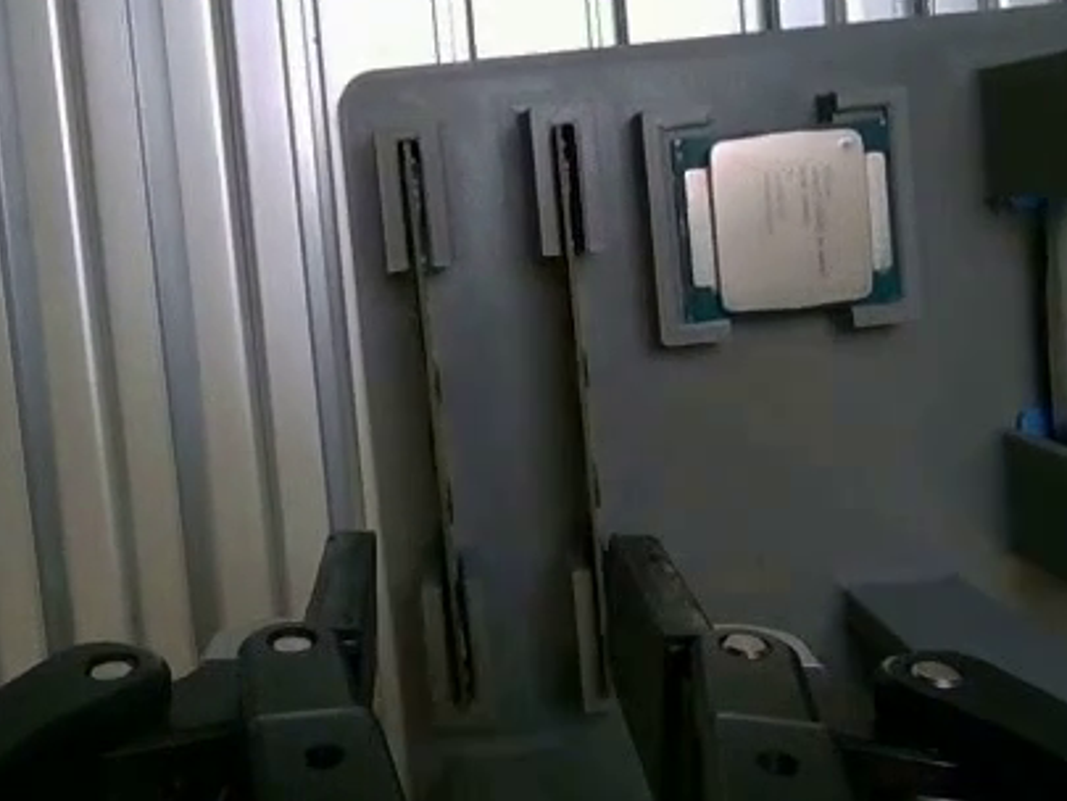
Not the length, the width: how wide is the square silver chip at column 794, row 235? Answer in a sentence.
The real-world width of the square silver chip at column 794, row 235 is close to 4 cm.
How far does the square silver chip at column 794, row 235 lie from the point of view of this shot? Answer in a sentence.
From where the picture was taken, the square silver chip at column 794, row 235 is about 25 cm away.
